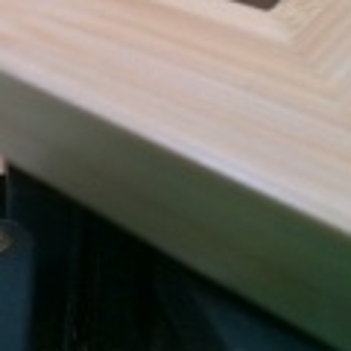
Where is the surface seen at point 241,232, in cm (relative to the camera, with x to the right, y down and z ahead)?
(0.6, 0.5, 6.5)

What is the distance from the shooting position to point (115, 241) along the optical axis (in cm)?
8.0

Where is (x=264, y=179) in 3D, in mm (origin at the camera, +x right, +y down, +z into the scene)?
(8, 0, 61)

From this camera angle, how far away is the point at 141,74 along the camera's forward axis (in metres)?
0.070

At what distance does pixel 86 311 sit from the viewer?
86 millimetres

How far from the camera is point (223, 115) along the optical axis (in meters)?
0.067

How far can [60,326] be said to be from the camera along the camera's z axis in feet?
0.276

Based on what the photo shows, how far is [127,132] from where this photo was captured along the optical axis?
2.52 inches

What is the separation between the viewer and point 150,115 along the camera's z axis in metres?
0.065

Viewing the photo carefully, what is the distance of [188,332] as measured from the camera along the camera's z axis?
0.231ft

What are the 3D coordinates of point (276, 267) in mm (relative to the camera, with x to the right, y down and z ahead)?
(9, 8, 65)

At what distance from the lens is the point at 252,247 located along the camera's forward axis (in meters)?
0.065
